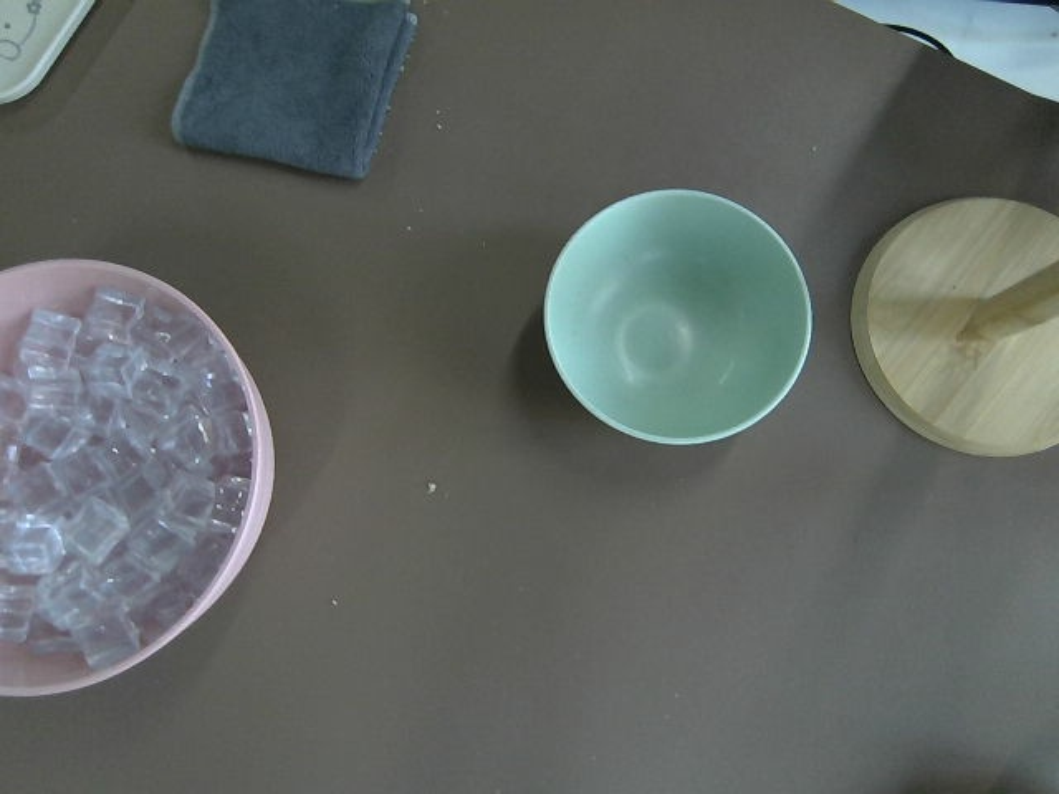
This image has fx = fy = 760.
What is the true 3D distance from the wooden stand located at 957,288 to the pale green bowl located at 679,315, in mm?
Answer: 156 millimeters
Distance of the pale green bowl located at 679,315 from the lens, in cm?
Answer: 43.2 centimeters
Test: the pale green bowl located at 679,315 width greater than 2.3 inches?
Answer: yes
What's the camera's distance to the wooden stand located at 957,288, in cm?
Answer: 42.9 centimeters
